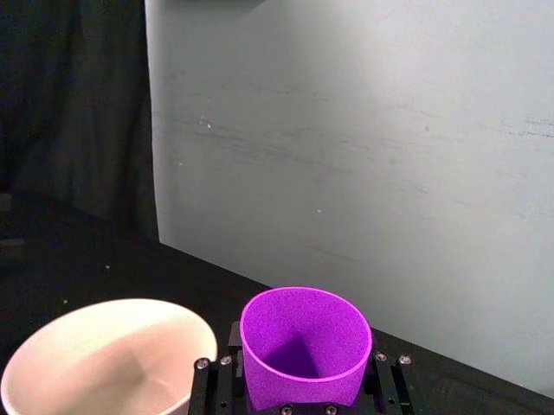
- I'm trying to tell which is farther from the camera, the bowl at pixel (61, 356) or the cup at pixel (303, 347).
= bowl
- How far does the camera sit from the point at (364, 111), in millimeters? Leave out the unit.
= 676
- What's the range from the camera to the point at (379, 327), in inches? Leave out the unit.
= 30.1
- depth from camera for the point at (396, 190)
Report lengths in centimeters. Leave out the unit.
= 68.0
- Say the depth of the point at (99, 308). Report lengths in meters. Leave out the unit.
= 0.283
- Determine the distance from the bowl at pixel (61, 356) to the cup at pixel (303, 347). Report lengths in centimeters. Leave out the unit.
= 20.6
